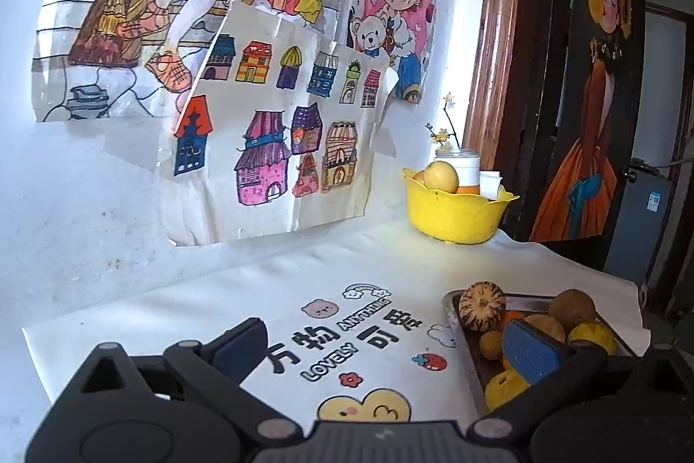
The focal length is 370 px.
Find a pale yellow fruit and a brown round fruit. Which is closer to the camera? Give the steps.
Pale yellow fruit: pixel (440, 175), depth ≈ 56.3 cm
Brown round fruit: pixel (571, 309), depth ≈ 35.7 cm
Compare the depths: 35.7 < 56.3
Closer: brown round fruit
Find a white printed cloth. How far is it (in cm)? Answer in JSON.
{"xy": [332, 285], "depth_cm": 42.1}
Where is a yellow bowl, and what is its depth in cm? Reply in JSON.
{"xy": [453, 213], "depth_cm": 58.5}
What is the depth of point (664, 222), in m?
1.74
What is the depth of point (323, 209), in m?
0.52
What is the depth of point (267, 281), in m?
0.40
